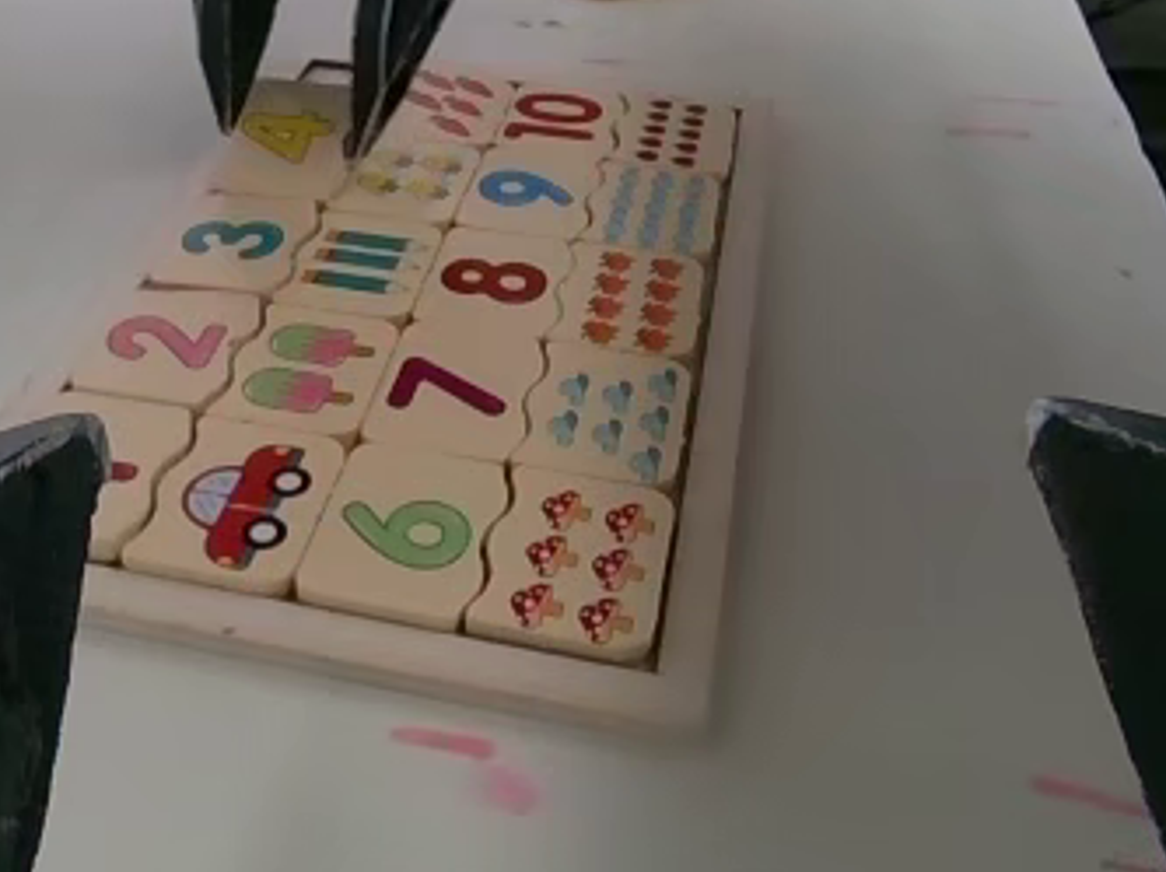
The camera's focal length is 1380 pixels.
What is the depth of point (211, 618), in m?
0.205
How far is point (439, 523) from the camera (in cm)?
22.0
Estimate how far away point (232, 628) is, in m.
0.204
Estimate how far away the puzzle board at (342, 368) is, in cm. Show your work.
True span ≈ 12.6 cm
Edges: (66, 339), (741, 411)
Span in the image = sqrt((741 - 66)^2 + (411 - 339)^2) = 679 px
Distance = focal length * true span / span in the image = 1380 * 12.6 / 679 = 25.6 cm
